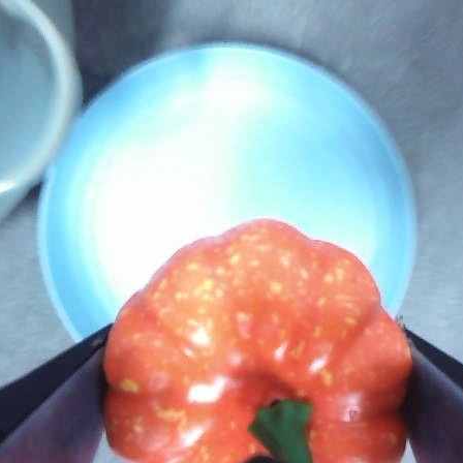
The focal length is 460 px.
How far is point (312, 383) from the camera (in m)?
0.100
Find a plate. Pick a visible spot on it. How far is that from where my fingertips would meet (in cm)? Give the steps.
Where the fingertips would meet: pixel (254, 336), depth ≈ 13.4 cm
Plate: pixel (211, 139), depth ≈ 26.8 cm
Forward = object depth - fingertip depth = 26.8 - 13.4 = 13.4 cm
Right of the fingertips ≈ -2.5 cm
Down from the fingertips ≈ -8.8 cm
Distance = √(forward² + right² + down²) = √(13.4² + (-2.5)² + (-8.8)²) = 16.2 cm
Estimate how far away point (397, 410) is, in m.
0.110
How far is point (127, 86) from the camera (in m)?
0.241
